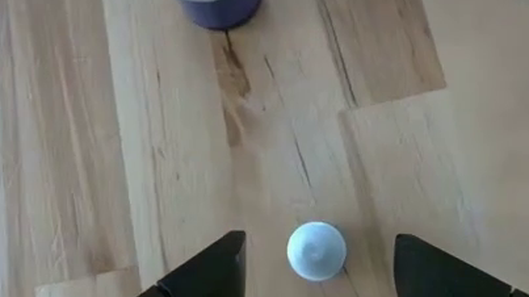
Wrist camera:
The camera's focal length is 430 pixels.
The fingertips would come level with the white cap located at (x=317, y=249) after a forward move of 0.4 inches.
